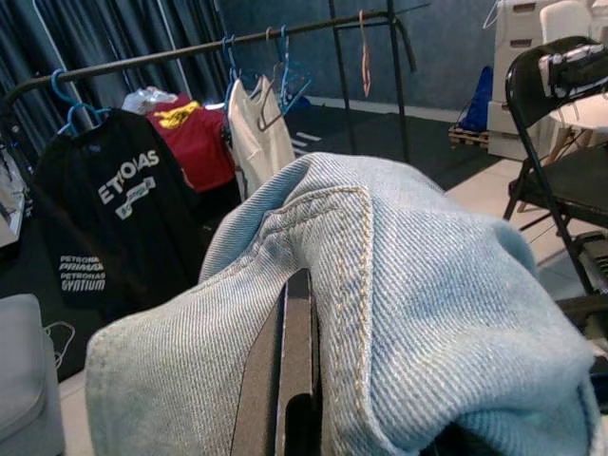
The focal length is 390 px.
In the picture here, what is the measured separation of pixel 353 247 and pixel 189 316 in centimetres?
6.3

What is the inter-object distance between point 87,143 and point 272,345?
2.701ft

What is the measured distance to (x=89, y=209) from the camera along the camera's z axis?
0.75 meters

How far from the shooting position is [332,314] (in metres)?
0.08

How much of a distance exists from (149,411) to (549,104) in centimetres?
128.5

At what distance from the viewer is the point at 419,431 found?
0.06m

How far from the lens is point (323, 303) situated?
0.08 m

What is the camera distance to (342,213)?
0.307 ft

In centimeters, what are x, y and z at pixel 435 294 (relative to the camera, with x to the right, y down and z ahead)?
(2.5, 1.4, 7.6)

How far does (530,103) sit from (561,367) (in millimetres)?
1160

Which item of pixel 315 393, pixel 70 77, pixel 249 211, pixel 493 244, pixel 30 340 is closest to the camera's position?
pixel 315 393

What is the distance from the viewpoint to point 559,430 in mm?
78

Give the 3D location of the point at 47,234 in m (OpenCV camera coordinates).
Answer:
(-0.470, 0.016, 0.692)

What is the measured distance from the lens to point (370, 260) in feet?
0.26

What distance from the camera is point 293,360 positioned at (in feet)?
0.23

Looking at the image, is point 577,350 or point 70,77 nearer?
point 577,350

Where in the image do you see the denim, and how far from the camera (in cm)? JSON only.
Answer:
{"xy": [398, 305], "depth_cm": 7.3}

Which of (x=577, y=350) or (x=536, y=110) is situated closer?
(x=577, y=350)
